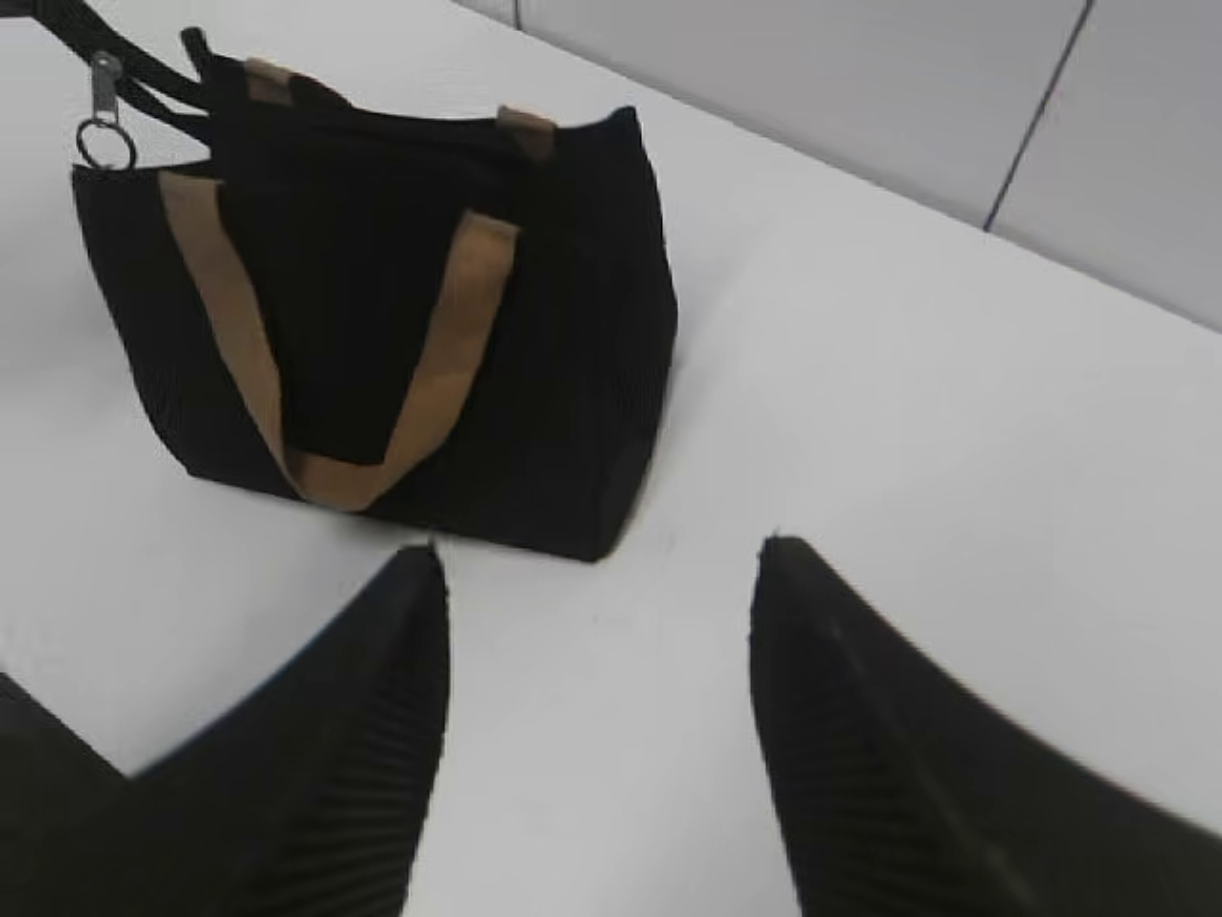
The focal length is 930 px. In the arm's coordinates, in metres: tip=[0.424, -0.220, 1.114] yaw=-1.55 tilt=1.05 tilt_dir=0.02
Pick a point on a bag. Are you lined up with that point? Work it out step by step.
Bag: pixel (380, 289)
Going straight down, the gripper lands: below the picture
Error right in the picture ≈ -0.091 m
Error up in the picture ≈ 0.236 m
Picture right, in the arm's axes = (cos(yaw), sin(yaw)) = (cos(-1.55), sin(-1.55)) = (0.021, -1.000)
Picture up, in the arm's axes = (-sin(yaw), cos(yaw)) = (1.000, 0.021)
Move = error right × picture right + error up × picture up = -0.091 × (0.021, -1.000) + 0.236 × (1.000, 0.021) = (0.234, 0.096) m
Goal = tip + move = (0.424, -0.220) + (0.234, 0.096) = (0.658, -0.124) m
Length of the move = √(0.234² + 0.096²) = 0.253 m
Lined up (within 0.02 m)? 0.253 ≥ 0.02, so no
